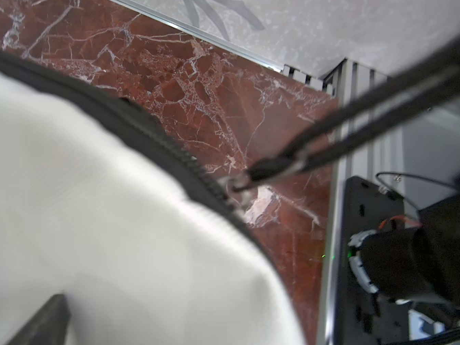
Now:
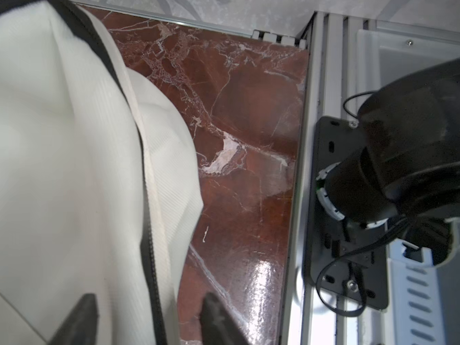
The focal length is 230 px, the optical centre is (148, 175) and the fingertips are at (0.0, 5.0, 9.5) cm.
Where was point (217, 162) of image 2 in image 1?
[252, 211]
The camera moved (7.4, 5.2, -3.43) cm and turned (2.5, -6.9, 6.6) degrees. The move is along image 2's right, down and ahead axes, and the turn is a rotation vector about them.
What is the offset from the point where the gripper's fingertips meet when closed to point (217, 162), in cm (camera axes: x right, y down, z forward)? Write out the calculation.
Same point in image 1: (252, 211)
Lens distortion: small
Without the rotation = (252, 211) rotated by (-2.5, 6.9, -6.6) degrees = (293, 209)
Shift in x = 293 - 217 = 76 px
Pixels from centre = 293 - 148 = 145 px
Depth = (focal length × move right - pixels from centre × move ahead) / shift = (230 × 7.4 - 145 × (-3.43)) / 76 = (1702 - (-497.35)) / 76 = 2199.35 / 76 = 28.9 cm
Right of the camera = (x - centre x) × depth / focal length = (217 - 148) × 28.9 / 230 = 8.7 cm
Down from the camera = (y - centre y) × depth / focal length = (162 - 175) × 28.9 / 230 = -1.6 cm
From the fingertips = (right, down, depth) - fingertips = (8.7, -1.6, 28.9) - (0.0, 5.0, 9.5) = (8.7, -6.6, 19.4) cm
Between the fingers? no
